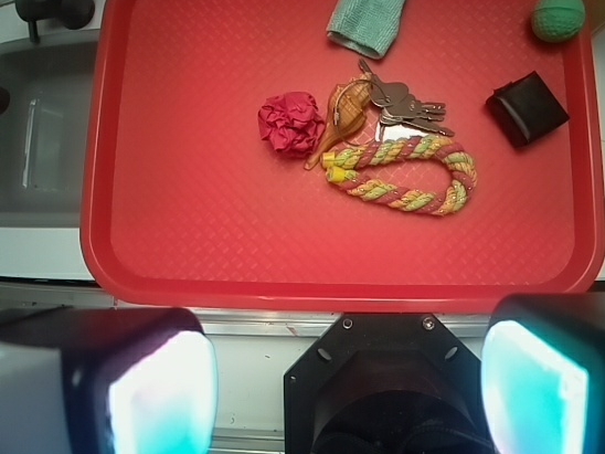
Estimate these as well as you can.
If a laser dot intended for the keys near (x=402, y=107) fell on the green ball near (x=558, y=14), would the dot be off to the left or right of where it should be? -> right
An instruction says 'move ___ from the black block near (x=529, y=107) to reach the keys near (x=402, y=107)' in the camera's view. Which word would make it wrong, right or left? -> right
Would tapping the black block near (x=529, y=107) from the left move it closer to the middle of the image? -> no
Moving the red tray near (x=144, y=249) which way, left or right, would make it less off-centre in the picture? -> right
